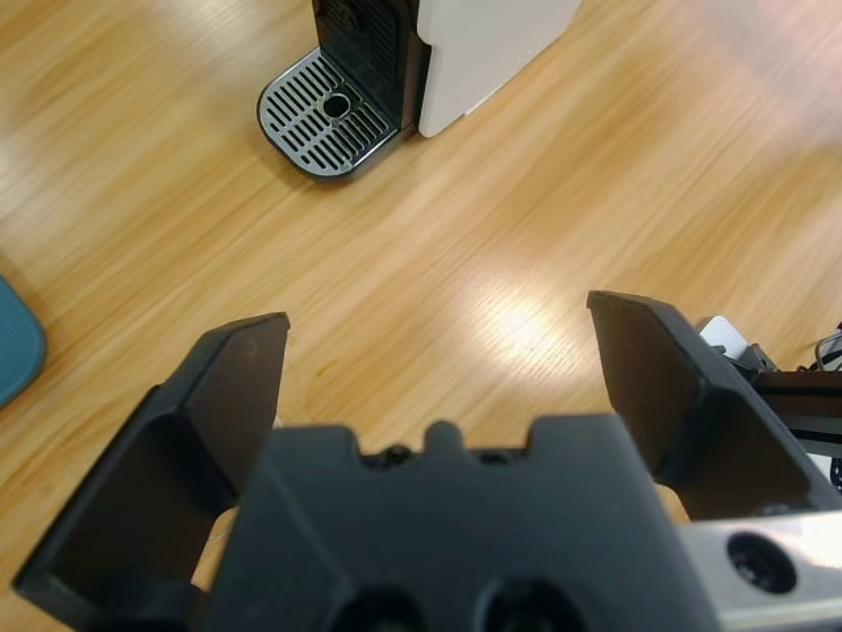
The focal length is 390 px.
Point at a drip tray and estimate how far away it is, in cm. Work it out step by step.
Pixel: (317, 117)
Endpoints: (279, 76), (361, 162)
Span in pixels = √((361 - 279)² + (162 - 76)²) = 119 px
Actual span ≈ 8.2 cm
Distance = focal length · actual span / span in pixels = 390 · 8.2 / 119 = 26.9 cm
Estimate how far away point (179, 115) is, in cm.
28.4
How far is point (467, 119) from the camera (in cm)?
31.9
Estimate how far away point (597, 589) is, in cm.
3.9
